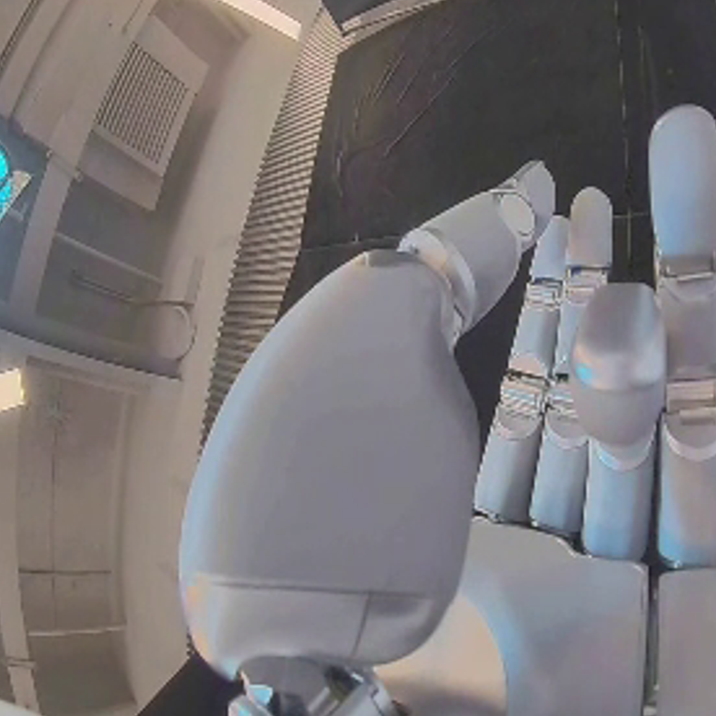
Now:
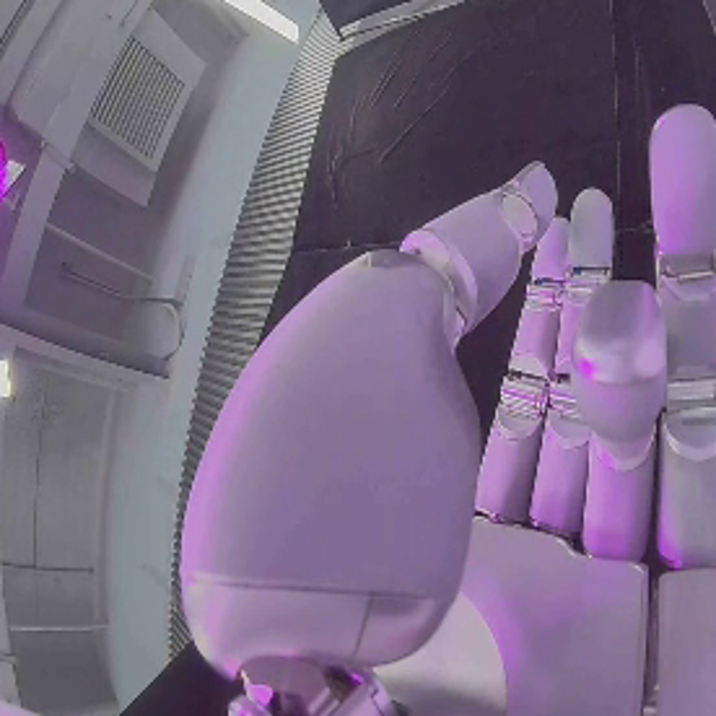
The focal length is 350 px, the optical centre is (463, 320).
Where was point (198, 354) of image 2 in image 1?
[210, 354]
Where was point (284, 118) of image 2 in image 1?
[288, 116]
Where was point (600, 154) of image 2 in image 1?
[605, 141]
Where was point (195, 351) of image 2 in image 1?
[207, 352]
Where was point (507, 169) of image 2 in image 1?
[509, 163]
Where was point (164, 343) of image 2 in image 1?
[176, 345]
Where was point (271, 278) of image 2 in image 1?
[280, 276]
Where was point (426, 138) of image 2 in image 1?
[432, 129]
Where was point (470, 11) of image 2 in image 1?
[472, 0]
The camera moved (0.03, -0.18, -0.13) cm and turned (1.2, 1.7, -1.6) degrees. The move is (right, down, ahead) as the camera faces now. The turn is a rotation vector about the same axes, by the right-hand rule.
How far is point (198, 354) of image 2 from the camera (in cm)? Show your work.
Match in image 1: (210, 354)
Lens distortion: too large to triangulate
Depth by eye: about 133.1 cm
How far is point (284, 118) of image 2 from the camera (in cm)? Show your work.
Match in image 1: (288, 116)
Lens distortion: too large to triangulate
Depth by eye: about 128.7 cm
